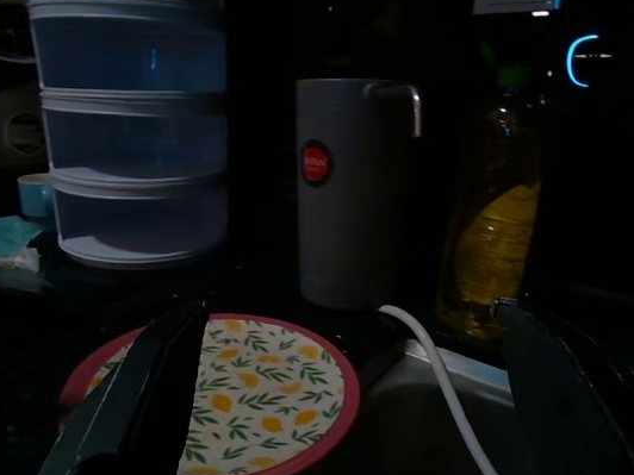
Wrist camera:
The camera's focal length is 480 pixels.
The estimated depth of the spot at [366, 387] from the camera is 43.7 centimetres.
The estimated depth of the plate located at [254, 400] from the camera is 34.9 centimetres.
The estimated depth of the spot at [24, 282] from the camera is 53.6 centimetres.
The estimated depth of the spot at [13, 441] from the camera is 30.9 centimetres.
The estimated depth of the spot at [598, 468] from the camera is 7.1 centimetres.
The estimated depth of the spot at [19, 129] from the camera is 74.9 centimetres.
